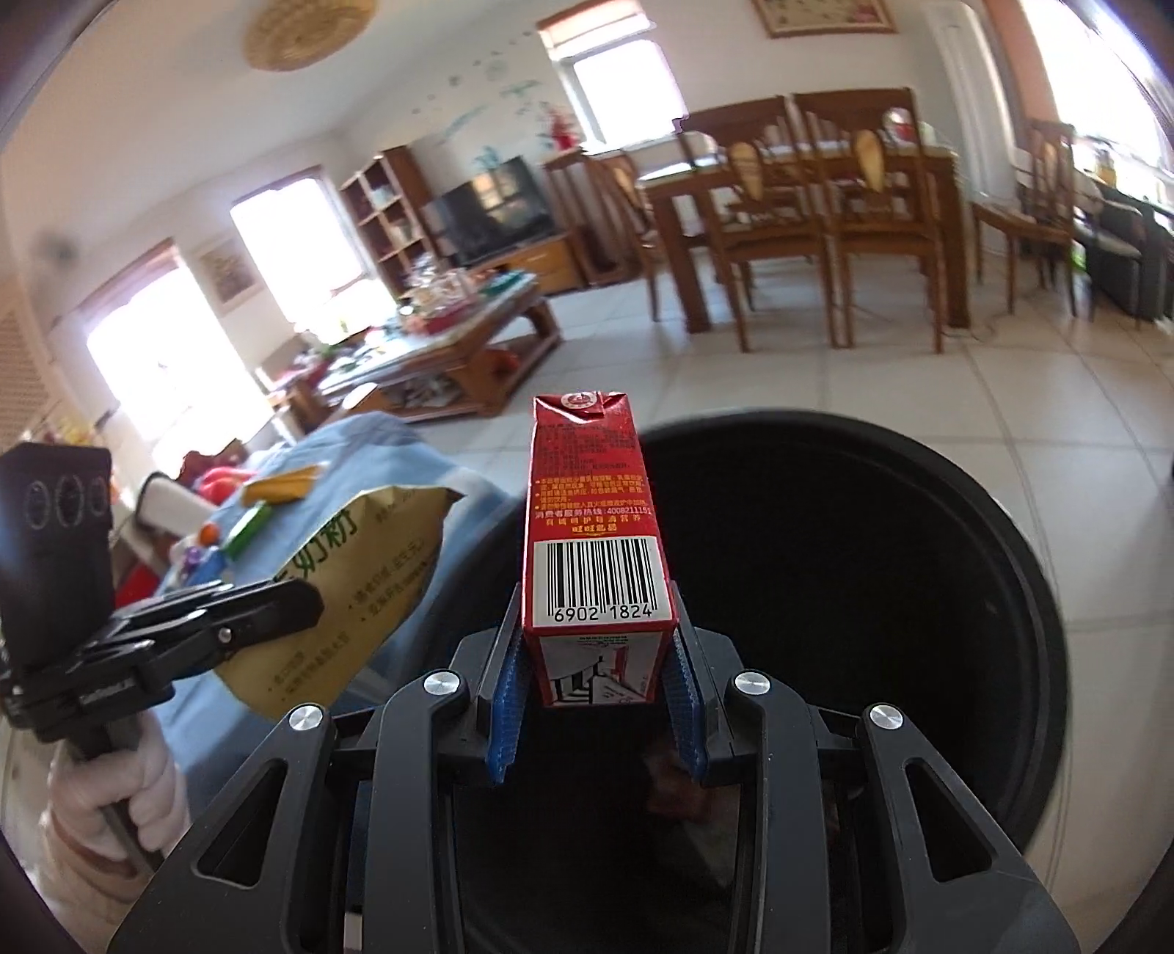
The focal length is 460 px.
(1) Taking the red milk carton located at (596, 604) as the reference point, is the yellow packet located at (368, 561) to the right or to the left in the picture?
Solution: left
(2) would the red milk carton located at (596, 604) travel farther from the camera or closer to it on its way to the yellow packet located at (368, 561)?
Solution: farther
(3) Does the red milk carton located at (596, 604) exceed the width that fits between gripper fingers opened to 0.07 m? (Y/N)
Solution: N
